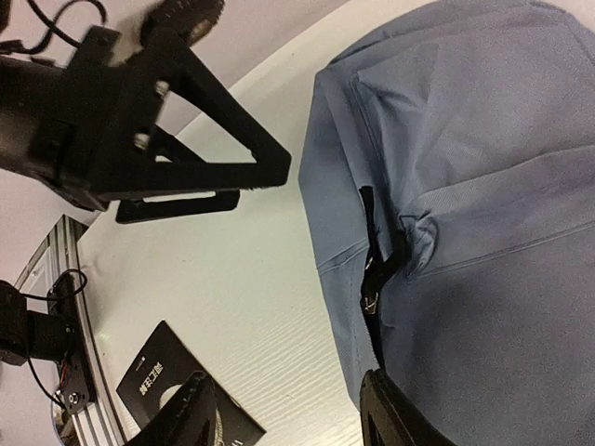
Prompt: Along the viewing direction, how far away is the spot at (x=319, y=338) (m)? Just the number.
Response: 0.241

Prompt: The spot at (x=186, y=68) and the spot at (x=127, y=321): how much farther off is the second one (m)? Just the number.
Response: 0.223

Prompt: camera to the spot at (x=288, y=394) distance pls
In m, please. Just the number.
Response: 0.232

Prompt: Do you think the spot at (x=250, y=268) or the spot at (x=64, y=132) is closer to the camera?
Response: spot at (x=64, y=132)

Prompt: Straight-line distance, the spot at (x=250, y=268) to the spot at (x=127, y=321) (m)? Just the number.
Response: 0.175

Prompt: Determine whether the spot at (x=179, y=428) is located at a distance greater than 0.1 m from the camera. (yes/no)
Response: no

